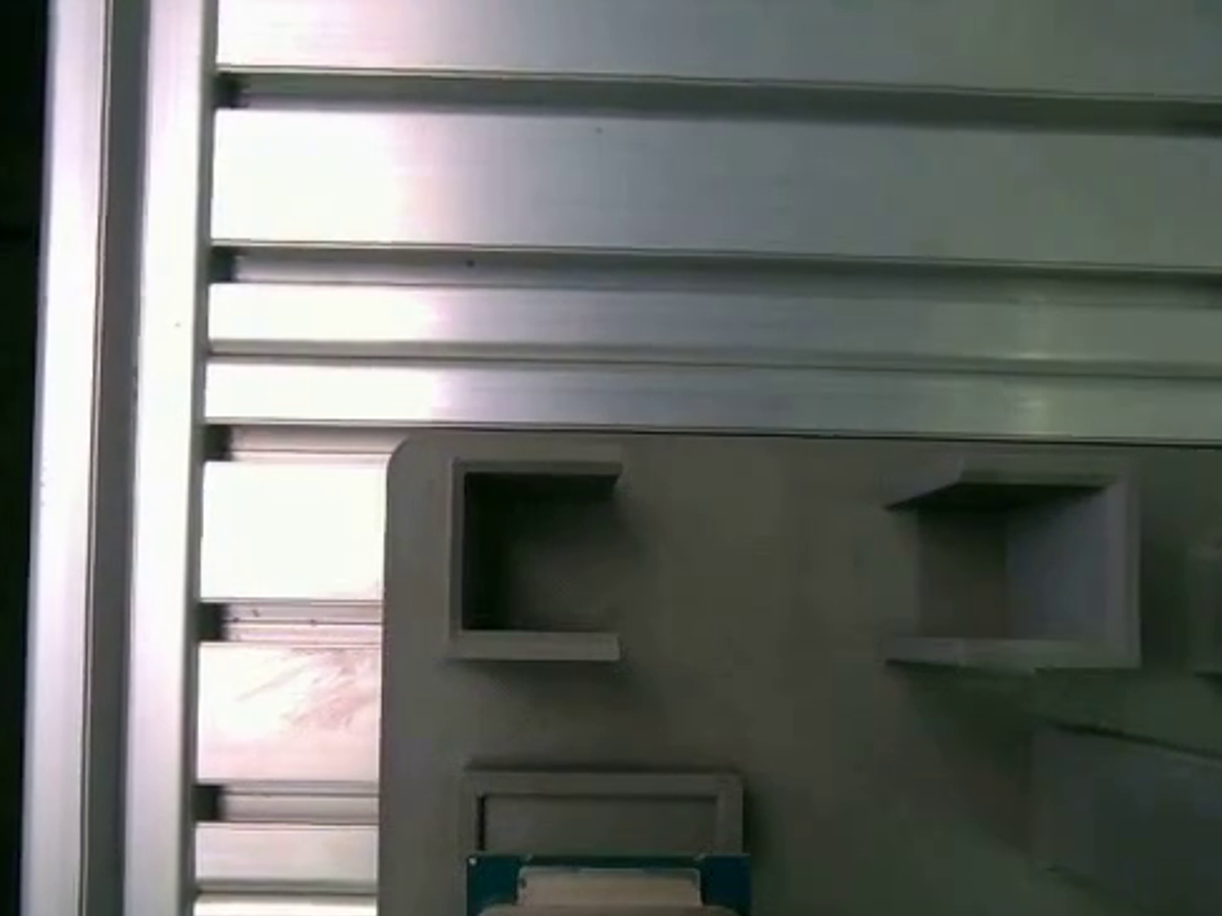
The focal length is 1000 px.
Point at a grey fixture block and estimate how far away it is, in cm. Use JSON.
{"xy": [1022, 538], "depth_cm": 20.8}
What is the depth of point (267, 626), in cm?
22.2
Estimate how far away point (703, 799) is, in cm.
20.2
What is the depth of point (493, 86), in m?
0.224
